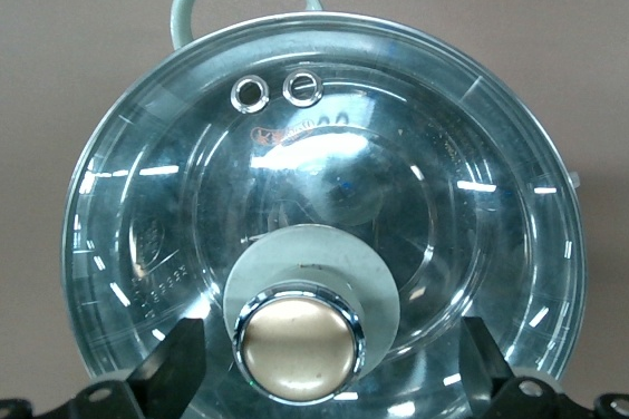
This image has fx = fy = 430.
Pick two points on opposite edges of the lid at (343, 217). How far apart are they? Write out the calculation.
Real span ≈ 23.0 cm
Opposite edges: (66, 217), (578, 217)
Apparent span = 578 − 66 = 512 px
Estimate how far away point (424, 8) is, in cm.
30.9
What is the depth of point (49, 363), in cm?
35.9
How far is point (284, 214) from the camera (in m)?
0.210
